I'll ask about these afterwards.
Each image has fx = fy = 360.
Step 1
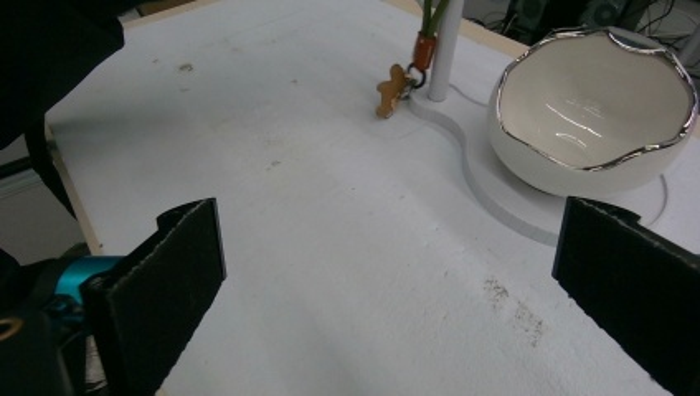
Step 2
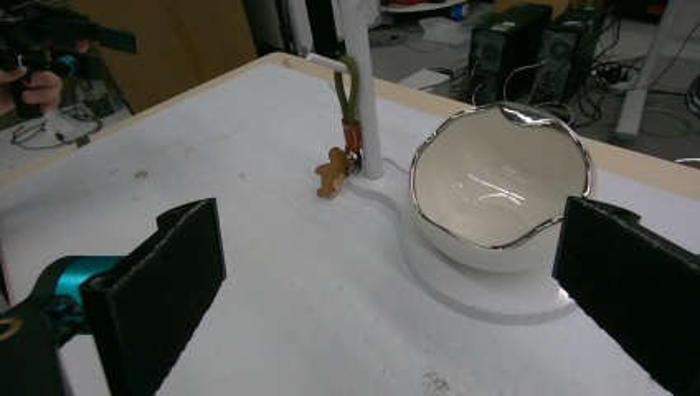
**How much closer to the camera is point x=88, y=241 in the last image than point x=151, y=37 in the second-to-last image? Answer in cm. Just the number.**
13.2

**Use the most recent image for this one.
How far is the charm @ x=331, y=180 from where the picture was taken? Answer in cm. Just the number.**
38.9

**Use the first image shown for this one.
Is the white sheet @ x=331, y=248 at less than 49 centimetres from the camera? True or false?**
True.

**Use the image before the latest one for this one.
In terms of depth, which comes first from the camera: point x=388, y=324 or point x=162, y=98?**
point x=388, y=324

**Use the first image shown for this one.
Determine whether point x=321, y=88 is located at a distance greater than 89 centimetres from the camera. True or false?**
False.

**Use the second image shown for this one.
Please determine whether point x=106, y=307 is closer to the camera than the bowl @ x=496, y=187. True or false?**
True.

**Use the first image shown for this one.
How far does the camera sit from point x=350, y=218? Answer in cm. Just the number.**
30.5

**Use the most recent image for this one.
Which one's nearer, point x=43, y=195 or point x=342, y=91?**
point x=342, y=91

